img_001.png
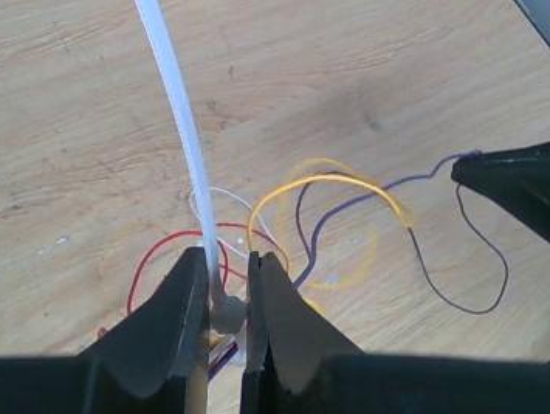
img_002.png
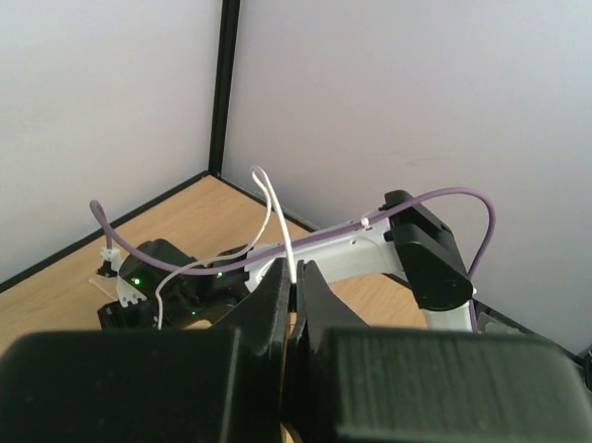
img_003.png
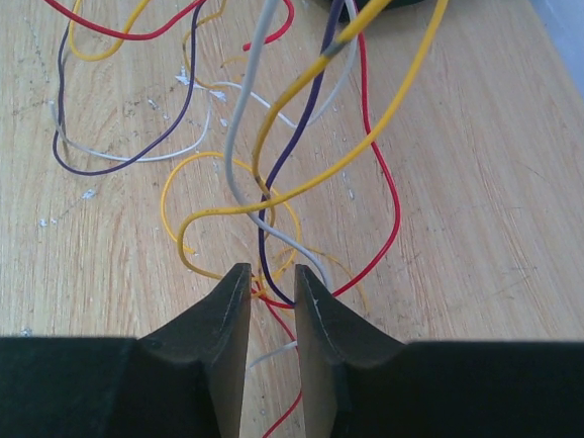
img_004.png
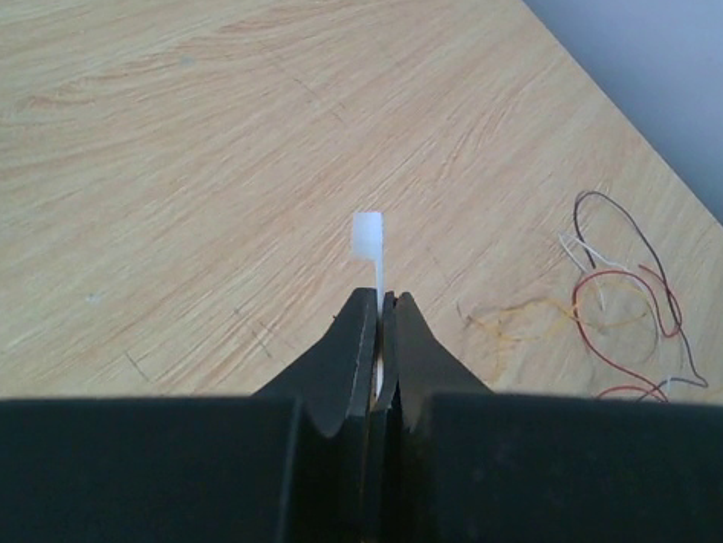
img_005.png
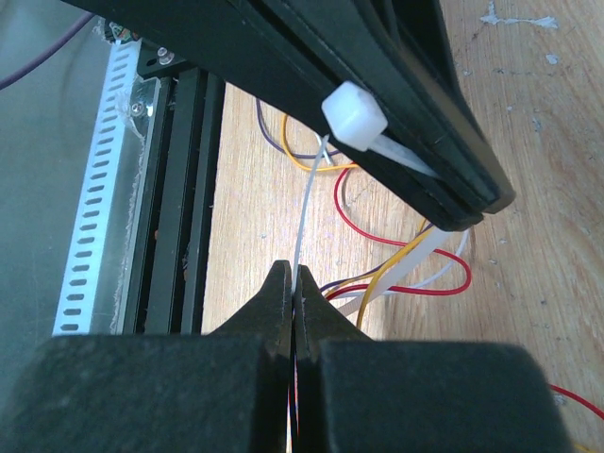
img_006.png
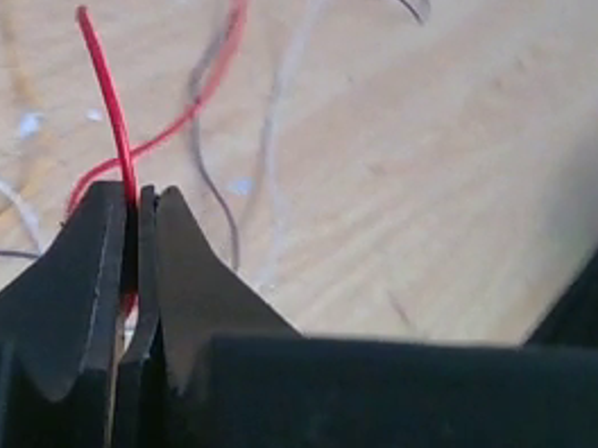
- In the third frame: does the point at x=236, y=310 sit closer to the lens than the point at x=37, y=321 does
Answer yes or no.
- Yes.
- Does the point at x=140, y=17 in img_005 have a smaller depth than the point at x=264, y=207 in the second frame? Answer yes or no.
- Yes.
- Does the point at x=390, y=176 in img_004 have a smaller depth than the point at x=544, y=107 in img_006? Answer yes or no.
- Yes.
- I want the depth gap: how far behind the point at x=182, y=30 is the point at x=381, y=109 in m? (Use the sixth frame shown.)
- Approximately 0.079 metres.
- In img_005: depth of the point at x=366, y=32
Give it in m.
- Approximately 0.061 metres.
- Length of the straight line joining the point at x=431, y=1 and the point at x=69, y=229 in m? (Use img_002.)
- Approximately 0.823 metres.
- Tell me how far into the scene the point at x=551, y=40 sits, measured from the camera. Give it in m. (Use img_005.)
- Approximately 0.198 metres.
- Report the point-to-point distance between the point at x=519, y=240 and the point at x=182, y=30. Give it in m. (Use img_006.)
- Approximately 0.254 metres.
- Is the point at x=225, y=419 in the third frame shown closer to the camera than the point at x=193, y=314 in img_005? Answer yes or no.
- Yes.
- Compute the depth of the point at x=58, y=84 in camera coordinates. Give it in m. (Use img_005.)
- Approximately 0.359 metres.
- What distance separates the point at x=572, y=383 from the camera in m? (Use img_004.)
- Approximately 0.440 metres.
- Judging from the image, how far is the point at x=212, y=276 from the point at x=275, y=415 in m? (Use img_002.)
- Approximately 0.423 metres.
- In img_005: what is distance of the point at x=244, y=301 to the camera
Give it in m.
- Approximately 0.224 metres.
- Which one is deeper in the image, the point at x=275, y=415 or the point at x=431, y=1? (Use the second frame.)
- The point at x=431, y=1.
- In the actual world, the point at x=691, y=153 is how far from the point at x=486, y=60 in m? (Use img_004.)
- Approximately 0.332 metres.
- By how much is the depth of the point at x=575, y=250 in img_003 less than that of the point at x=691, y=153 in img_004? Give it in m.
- 0.323 metres.
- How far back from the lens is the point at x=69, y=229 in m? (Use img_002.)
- Approximately 0.808 metres.
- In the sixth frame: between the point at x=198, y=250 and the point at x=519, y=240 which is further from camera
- The point at x=519, y=240.
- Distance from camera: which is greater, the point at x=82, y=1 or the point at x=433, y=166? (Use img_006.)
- The point at x=433, y=166.
